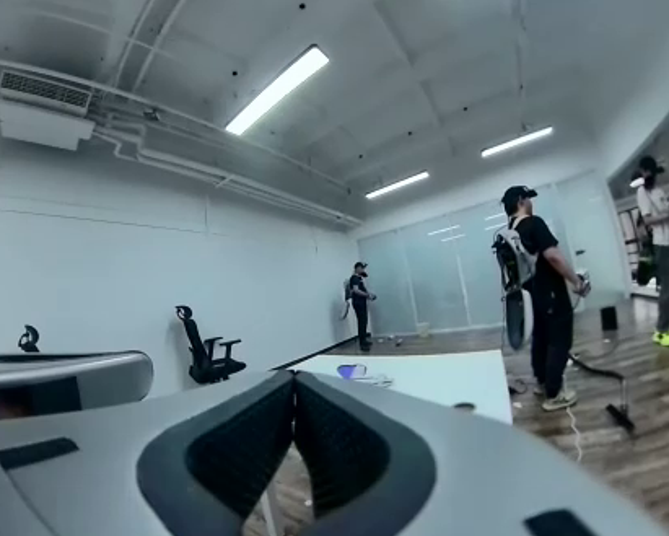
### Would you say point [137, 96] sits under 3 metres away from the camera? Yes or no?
yes

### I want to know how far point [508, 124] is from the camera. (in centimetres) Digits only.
377.9

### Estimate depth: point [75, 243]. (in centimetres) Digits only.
166.7

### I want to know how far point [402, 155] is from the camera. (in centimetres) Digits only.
424.0

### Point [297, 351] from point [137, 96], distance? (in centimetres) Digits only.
390.4

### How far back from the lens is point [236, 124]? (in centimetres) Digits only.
197.8

